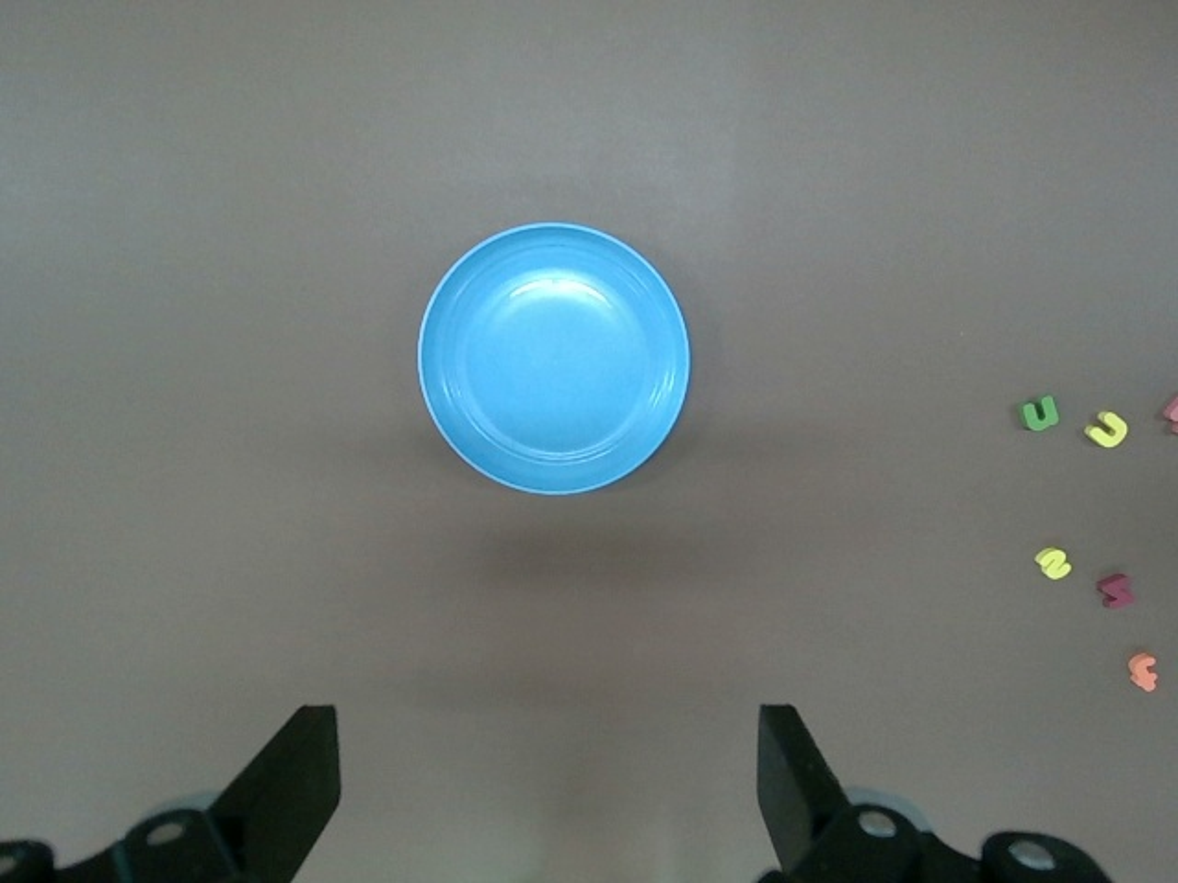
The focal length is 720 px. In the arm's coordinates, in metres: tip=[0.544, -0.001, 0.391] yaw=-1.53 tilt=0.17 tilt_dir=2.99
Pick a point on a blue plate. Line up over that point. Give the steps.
Blue plate: at (554, 359)
Spot straight below the gripper: (596, 401)
Gap right in the image ≈ -0.031 m
Gap up in the image ≈ 0.033 m
Image right, in the arm's axes = (cos(yaw), sin(yaw)) = (cos(-1.53), sin(-1.53)) = (0.041, -0.999)
Image up, in the arm's axes = (-sin(yaw), cos(yaw)) = (0.999, 0.041)
Move = gap right * image right + gap up * image up = -0.031 * (0.041, -0.999) + 0.033 * (0.999, 0.041) = (0.032, 0.032) m
Goal = tip + move = (0.544, -0.001) + (0.032, 0.032) = (0.576, 0.031) m
Distance to move = sqrt(0.032^2 + 0.032^2) = 0.045 m
Lined up already (within 0.02 m)? 0.045 >= 0.02, so no
